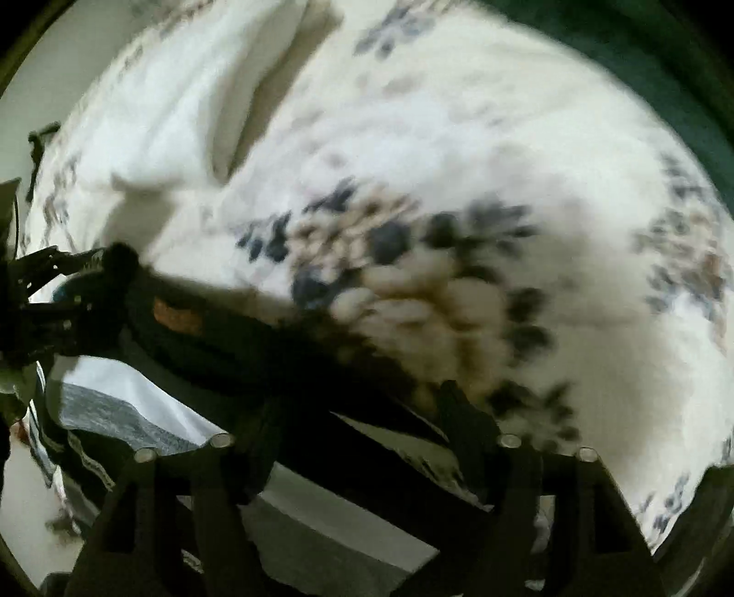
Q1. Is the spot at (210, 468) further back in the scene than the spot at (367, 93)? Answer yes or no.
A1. No.

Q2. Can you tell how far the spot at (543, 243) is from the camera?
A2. The camera is 11.2 cm from the spot at (543, 243).

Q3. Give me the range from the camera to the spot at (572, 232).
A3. Maybe 10.8 cm.

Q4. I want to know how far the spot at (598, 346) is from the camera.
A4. It's roughly 10.3 cm from the lens.

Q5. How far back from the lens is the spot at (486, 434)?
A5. Maybe 7.5 cm.

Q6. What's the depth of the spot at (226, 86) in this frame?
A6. Its depth is about 13.7 cm.

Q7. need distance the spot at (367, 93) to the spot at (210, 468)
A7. Around 23.3 cm.

